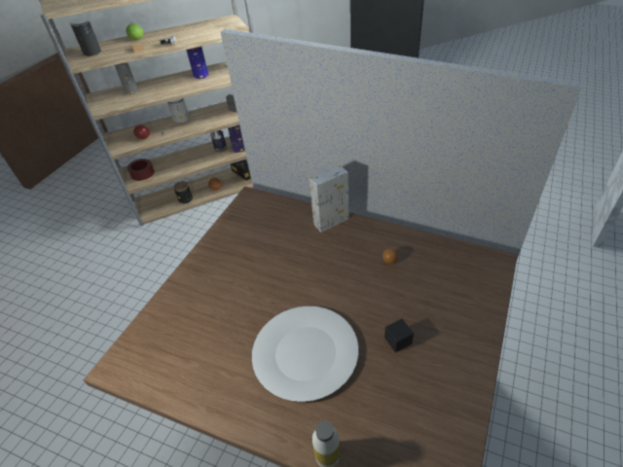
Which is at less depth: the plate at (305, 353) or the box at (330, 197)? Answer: the plate
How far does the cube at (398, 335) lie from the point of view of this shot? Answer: 97.1 cm
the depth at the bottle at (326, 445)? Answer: 77.7 cm
